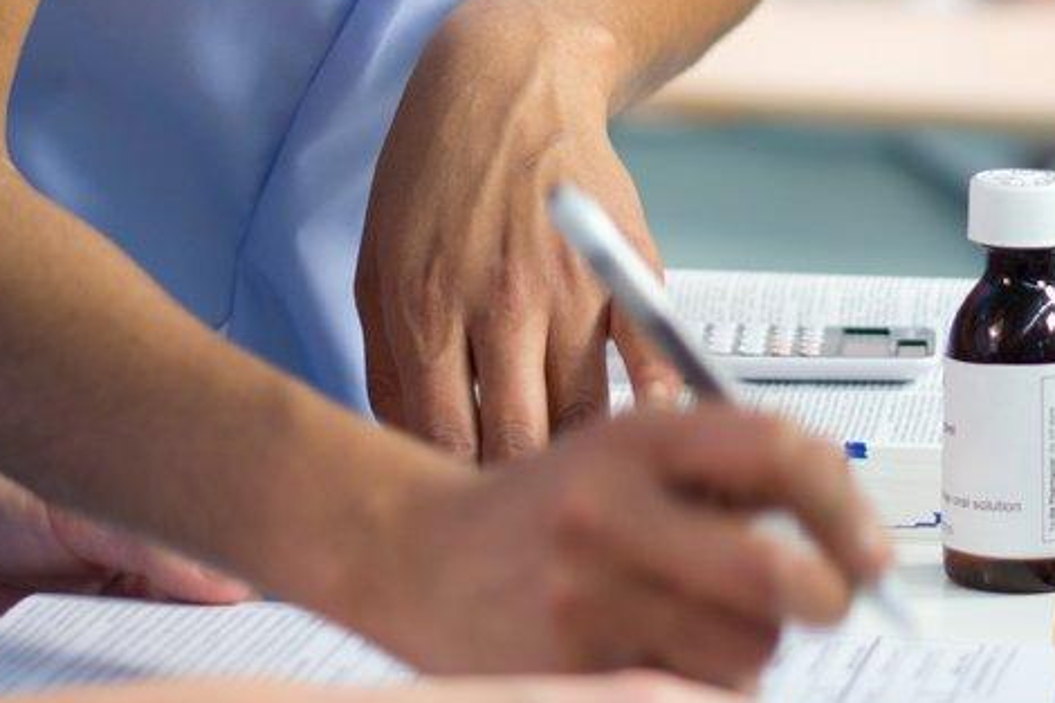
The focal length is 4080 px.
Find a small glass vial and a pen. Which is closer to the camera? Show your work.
Small glass vial: pixel (1020, 396), depth ~ 118.0 cm
Pen: pixel (667, 331), depth ~ 101.6 cm
Comparison: 101.6 < 118.0
Answer: pen
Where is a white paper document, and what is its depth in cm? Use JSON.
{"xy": [815, 679], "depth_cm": 110.7}
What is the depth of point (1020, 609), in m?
1.188
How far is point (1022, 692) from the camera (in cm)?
108.9
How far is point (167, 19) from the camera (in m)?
1.282
